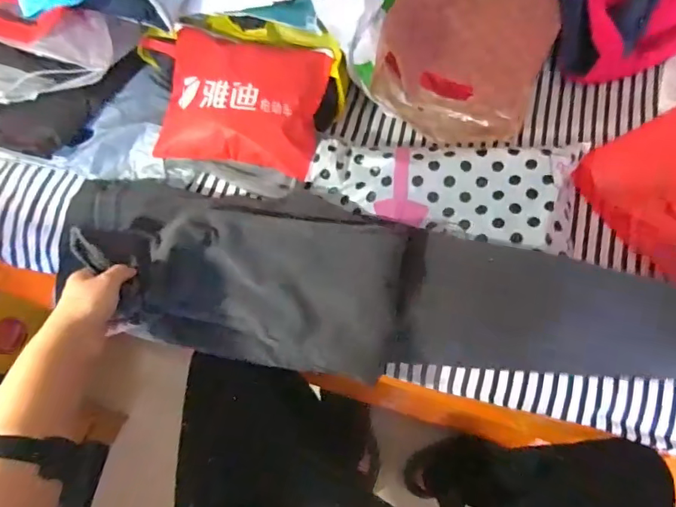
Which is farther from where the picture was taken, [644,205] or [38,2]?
[644,205]

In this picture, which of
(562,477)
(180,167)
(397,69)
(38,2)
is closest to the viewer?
(38,2)

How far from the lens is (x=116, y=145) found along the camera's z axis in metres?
0.726

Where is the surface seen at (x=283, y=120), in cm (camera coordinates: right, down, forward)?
(-7.6, -18.7, 67.3)

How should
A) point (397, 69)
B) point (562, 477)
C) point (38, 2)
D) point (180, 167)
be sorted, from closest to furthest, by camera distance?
point (38, 2) → point (562, 477) → point (397, 69) → point (180, 167)

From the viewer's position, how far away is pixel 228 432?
0.589 m

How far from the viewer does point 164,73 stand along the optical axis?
0.756m

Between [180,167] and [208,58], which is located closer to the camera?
[208,58]

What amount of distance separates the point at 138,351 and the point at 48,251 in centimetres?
37.2

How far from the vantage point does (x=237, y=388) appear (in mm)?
609

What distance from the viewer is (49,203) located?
74.3cm

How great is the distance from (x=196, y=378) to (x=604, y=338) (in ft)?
1.784

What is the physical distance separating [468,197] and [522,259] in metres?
0.117

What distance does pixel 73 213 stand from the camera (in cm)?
71.5

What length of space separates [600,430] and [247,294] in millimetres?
503

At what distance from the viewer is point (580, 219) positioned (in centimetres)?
70.5

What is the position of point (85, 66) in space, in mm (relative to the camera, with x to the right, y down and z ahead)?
(-330, -245, 642)

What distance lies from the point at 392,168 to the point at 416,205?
6.6 cm

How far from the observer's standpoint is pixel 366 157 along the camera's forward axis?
2.362 feet

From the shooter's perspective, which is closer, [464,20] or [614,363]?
[614,363]

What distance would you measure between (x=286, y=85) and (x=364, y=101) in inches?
8.04

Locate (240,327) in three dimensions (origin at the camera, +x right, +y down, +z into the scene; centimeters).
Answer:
(-12.9, 9.8, 64.0)

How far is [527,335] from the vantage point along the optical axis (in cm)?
63.3
